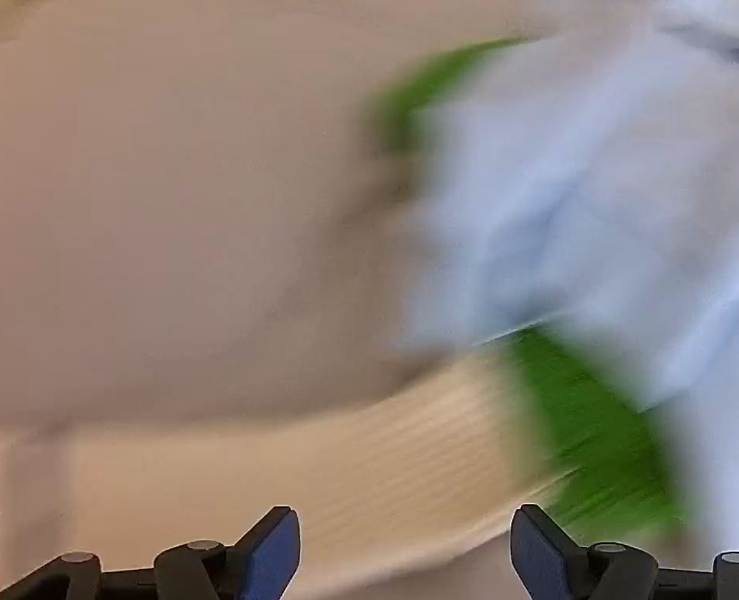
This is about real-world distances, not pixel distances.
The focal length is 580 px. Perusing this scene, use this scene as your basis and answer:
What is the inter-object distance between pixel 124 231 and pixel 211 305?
8.2 centimetres

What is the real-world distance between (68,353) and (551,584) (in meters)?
0.29

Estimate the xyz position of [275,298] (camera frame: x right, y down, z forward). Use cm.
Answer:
(-5.1, -0.2, 31.2)

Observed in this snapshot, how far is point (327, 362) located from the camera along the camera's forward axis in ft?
0.95

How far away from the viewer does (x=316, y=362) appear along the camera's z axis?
29.0 cm

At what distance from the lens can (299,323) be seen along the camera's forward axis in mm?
307

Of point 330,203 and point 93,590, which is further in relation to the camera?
point 330,203

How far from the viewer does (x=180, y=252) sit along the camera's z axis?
1.070ft

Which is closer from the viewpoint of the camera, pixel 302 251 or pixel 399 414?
pixel 399 414

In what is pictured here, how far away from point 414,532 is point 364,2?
47.6 cm

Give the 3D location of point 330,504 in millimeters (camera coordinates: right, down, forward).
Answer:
(-17, 85, 234)

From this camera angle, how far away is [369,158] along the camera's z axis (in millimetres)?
358

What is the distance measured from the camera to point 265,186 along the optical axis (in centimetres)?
35.0

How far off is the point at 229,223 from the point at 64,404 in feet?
0.46

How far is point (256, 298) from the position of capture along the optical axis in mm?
311

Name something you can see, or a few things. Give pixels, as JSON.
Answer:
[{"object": "light blue shirt", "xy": [716, 283]}, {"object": "green garment", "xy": [591, 439]}]

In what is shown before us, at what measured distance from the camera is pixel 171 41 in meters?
0.49

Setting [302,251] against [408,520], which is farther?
[302,251]
